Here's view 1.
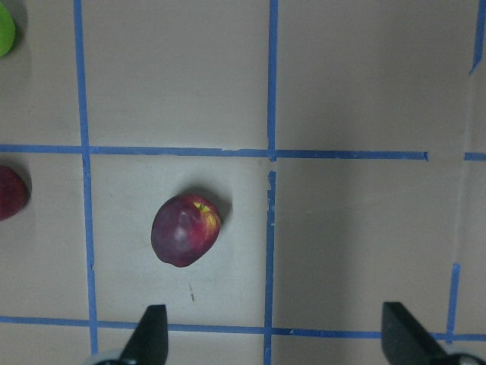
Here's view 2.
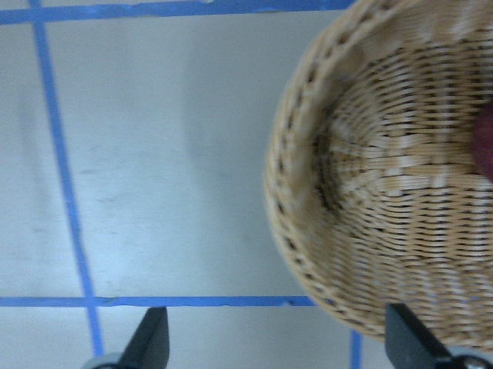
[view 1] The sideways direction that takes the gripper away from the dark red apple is right.
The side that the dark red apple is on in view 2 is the right.
